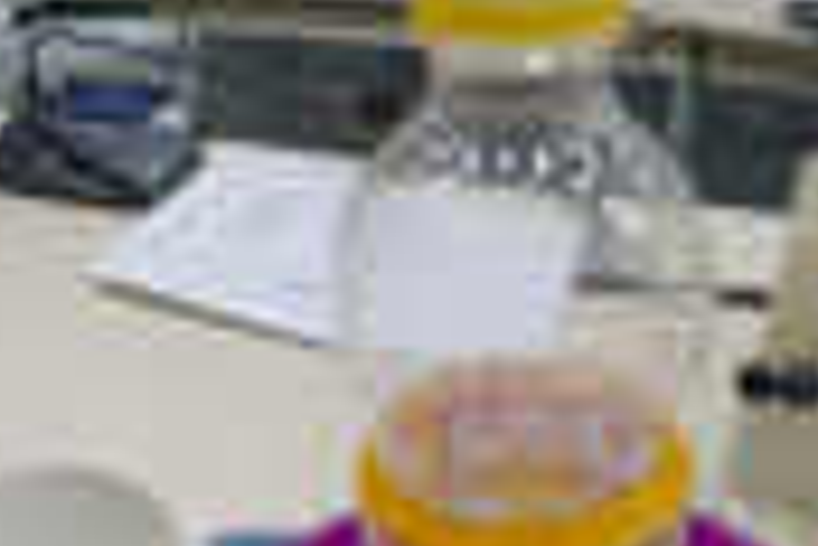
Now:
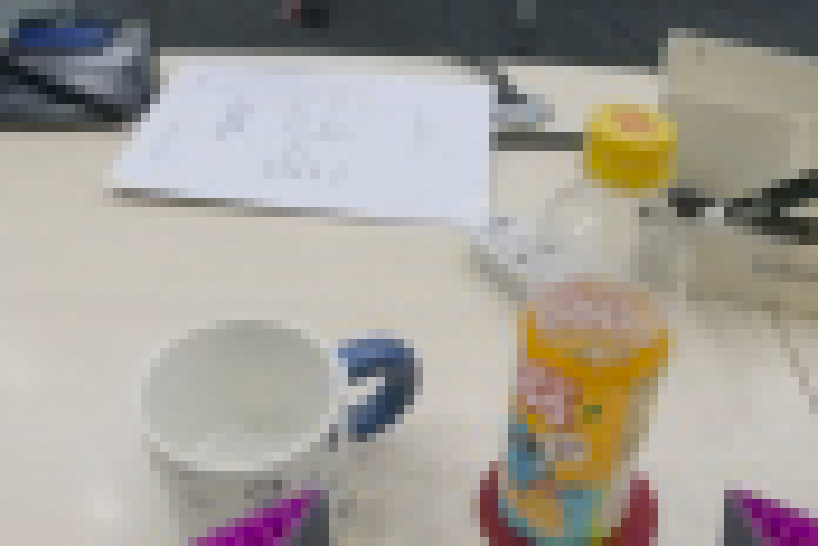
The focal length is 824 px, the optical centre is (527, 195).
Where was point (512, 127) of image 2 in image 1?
[604, 267]
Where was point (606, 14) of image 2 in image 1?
[758, 167]
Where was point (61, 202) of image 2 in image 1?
[41, 282]
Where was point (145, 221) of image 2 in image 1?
[122, 320]
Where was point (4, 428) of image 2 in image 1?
out of view
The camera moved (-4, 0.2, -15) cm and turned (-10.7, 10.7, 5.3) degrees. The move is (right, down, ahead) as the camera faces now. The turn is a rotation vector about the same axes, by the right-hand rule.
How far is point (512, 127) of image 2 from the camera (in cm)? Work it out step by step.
In image 1: (604, 267)
Lens distortion: small
Corrected for the turn = (604, 267) rotated by (10.7, -10.7, -5.3) degrees = (449, 112)
Disparity in x = 449 − 512 = -63 px
Pixels from centre = 449 − 527 = -78 px
Depth = (focal length × move right − pixels from centre × move ahead) ÷ disparity = (824 × (-4) − (-78) × (-15)) ÷ (-63) = (-3296 − 1170) ÷ (-63) = -4466 ÷ (-63) = 70.9 cm
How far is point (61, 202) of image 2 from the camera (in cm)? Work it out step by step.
In image 1: (41, 282)
Lens distortion: too large to triangulate
Estimated depth ≈ 55.6 cm
